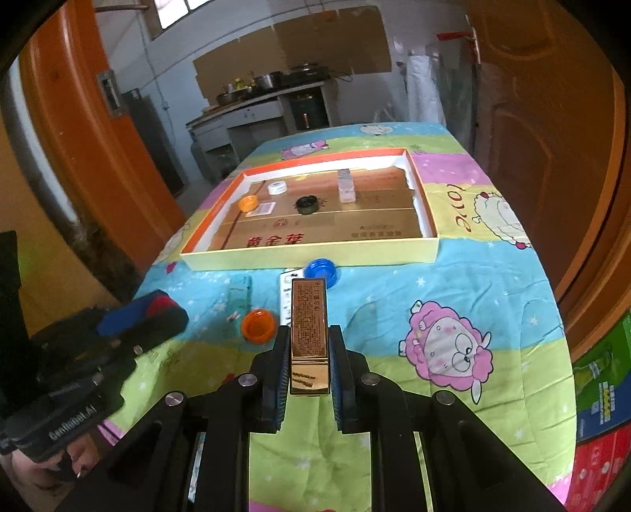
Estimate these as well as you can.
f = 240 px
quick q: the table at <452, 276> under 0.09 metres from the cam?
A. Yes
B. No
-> B. No
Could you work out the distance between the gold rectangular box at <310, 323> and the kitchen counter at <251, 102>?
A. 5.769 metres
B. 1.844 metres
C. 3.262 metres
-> B. 1.844 metres
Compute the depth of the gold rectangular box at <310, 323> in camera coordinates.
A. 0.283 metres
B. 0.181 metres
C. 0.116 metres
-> C. 0.116 metres
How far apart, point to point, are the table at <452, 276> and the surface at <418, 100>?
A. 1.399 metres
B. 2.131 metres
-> A. 1.399 metres
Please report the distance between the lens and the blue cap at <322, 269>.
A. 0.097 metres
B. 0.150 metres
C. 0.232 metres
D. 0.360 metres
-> C. 0.232 metres
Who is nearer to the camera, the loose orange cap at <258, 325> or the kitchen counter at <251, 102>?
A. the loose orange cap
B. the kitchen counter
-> A. the loose orange cap
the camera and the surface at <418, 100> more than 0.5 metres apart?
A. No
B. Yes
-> B. Yes
